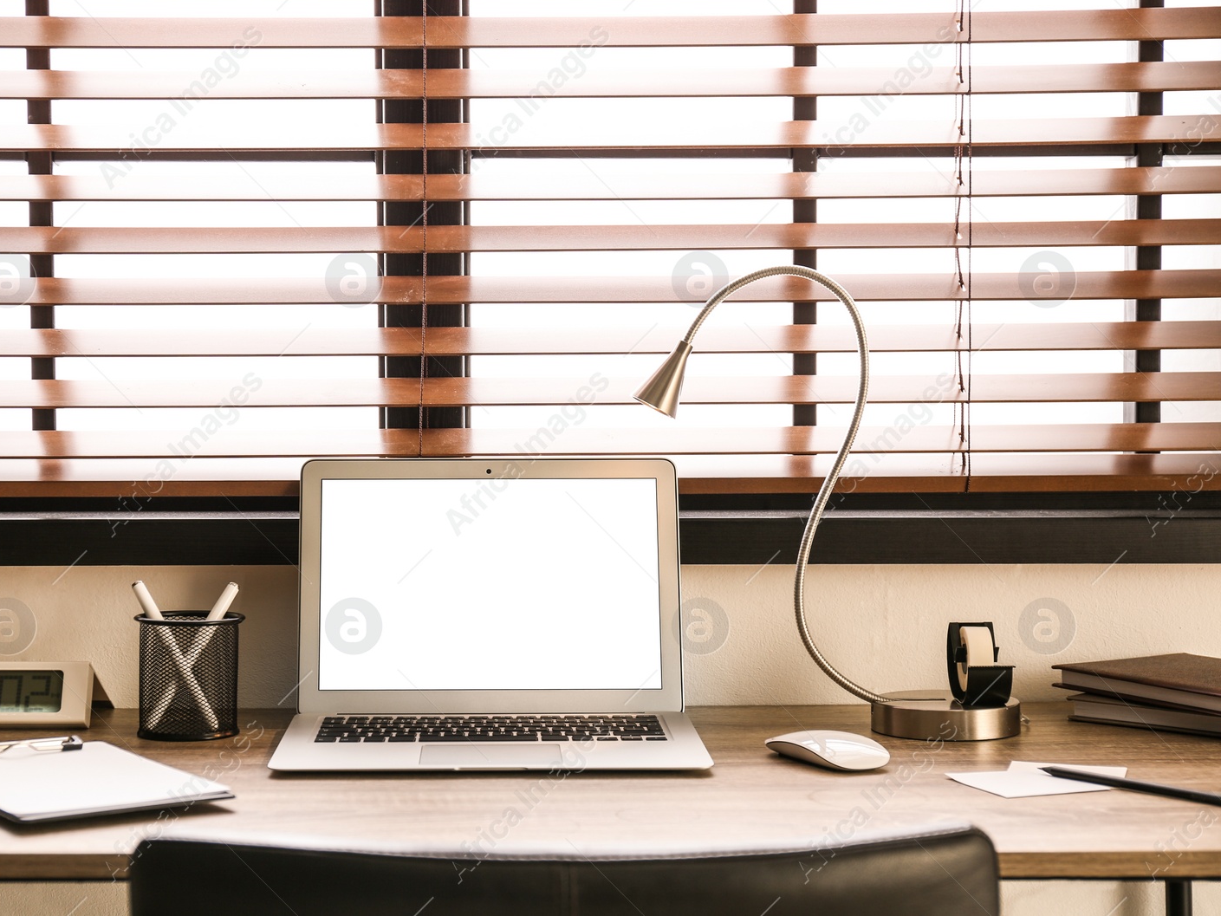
How long is the laptop keyboard seen at (490, 728) in reality? [centimetres] Roughly is fine.
=> Roughly 28 cm.
To pick up the silver laptop seen at (490, 618), how wide is it across? [centimetres] Roughly is fine.
=> Roughly 32 cm.
10 cm wide hole, the pen holder seen at (188, 677) pass or not
Answer yes or no.
=> Yes.
Based on this photo, what's the distance between the clipboard clip seen at (11, 743) and the desk lamp seen at (883, 705)? [centimetres] Roughly is fine.
=> Roughly 71 cm.
What's the distance to the clipboard clip seen at (11, 743) from the camera position? [centimetres] Roughly is fine.
=> Roughly 106 cm.
